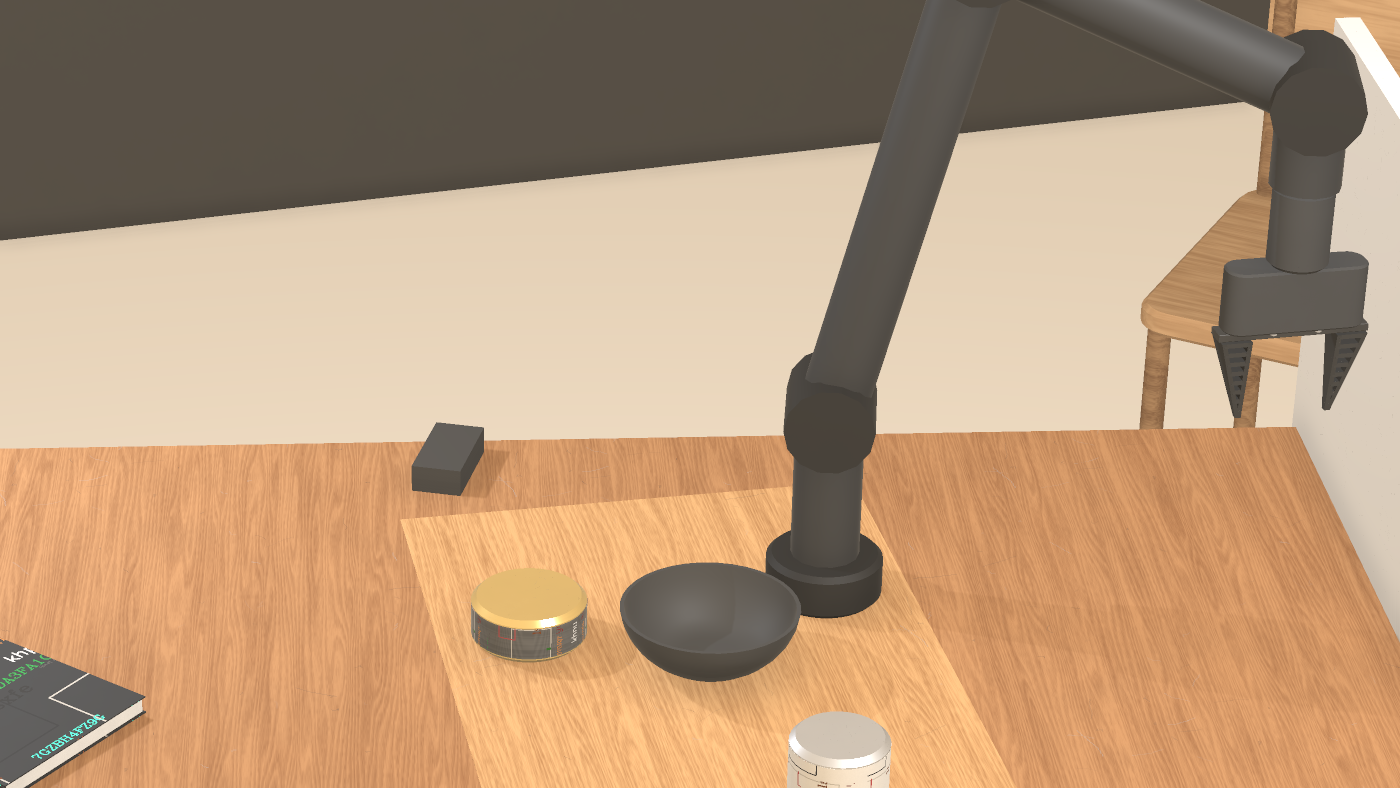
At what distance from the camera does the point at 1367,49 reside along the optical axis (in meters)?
2.86

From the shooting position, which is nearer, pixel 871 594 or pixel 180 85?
pixel 871 594

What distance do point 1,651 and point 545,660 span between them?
0.39m

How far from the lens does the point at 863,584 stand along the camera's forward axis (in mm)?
2764

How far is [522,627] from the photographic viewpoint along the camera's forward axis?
2686 millimetres

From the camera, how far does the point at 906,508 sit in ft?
9.60

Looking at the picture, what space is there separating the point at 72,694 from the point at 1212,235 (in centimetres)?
222.9

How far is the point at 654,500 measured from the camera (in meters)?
2.93

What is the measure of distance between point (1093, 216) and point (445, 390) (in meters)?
1.15

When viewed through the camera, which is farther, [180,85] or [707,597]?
[180,85]

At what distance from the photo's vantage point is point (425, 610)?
9.080 ft

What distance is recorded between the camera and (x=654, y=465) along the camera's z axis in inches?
117.33

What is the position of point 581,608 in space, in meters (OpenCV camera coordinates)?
(-0.086, 0.156, 2.711)

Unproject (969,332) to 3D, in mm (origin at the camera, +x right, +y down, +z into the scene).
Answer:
(386, -88, 5340)

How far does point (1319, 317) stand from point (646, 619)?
533 mm

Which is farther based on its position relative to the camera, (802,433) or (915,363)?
(915,363)

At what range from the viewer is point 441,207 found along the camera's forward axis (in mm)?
5689
